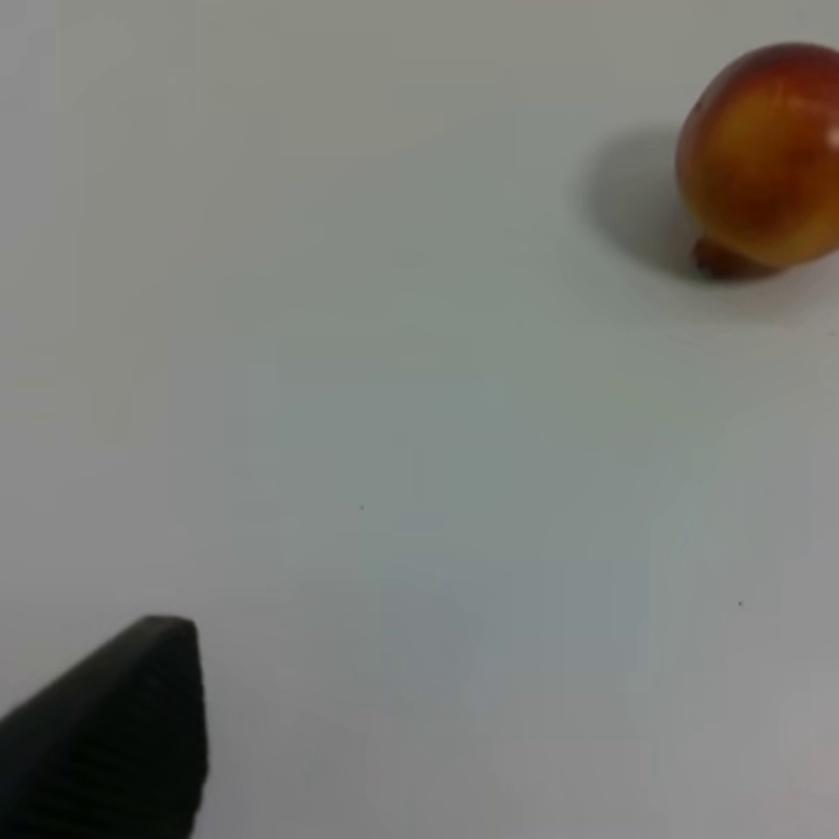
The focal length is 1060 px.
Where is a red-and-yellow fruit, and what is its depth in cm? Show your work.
Pixel: (787, 158)
Opposite edges: (762, 47), (809, 260)
Size in the image = √((809 − 762)² + (260 − 47)²) = 218 px
Real size ≈ 7.6 cm
Depth = focal length × real size ÷ size in the image = 1060 × 7.6 ÷ 218 = 37.0 cm
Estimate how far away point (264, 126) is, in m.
0.45
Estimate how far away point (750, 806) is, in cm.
32.0
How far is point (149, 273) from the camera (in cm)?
41.1
